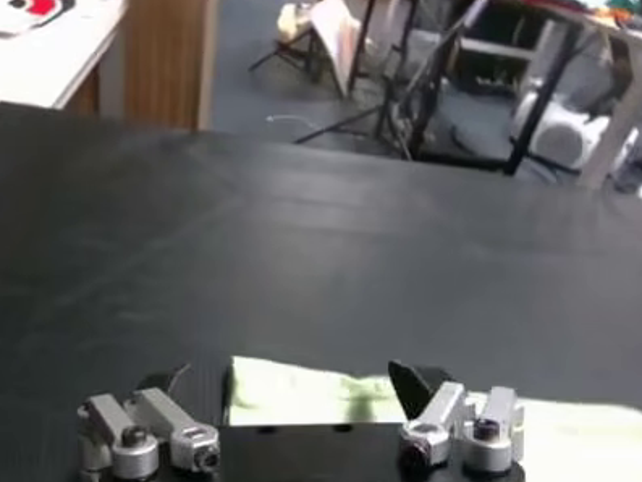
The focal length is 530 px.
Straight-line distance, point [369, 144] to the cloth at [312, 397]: 2.33 m.
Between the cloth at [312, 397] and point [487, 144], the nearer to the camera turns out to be the cloth at [312, 397].
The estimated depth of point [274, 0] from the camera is 4.84 m.
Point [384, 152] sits 2.45 m from the camera.
